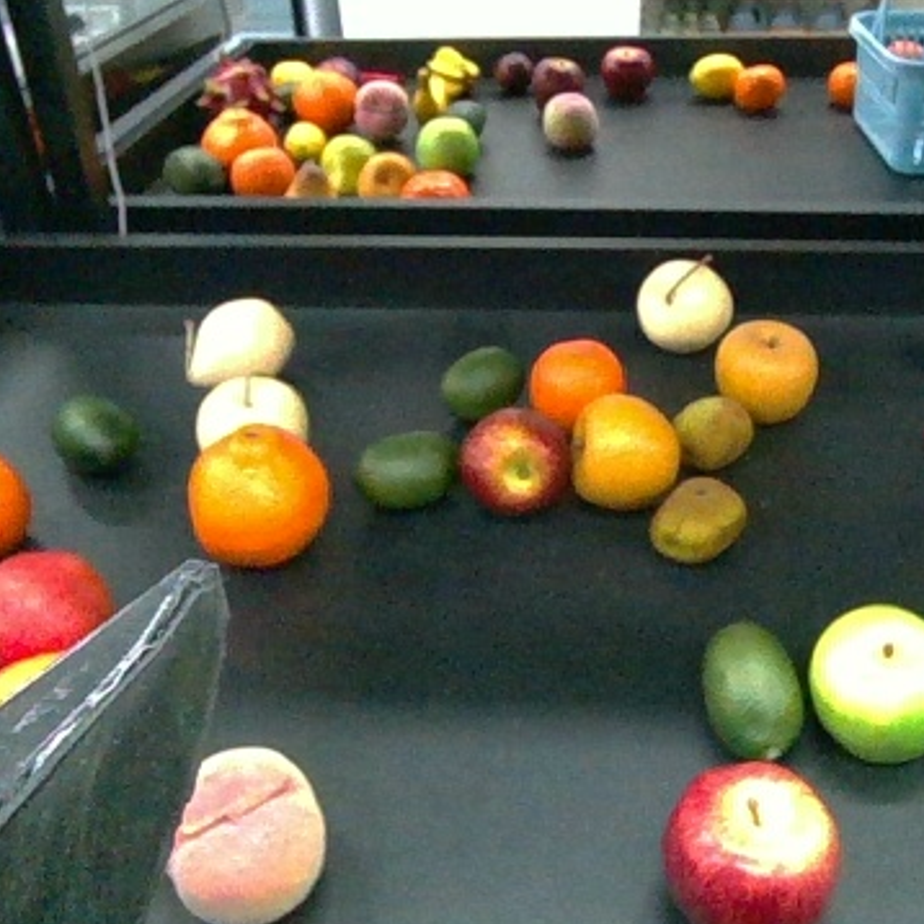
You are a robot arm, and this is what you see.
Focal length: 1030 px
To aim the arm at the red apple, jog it 0.07 meters right and 0.35 meters down.
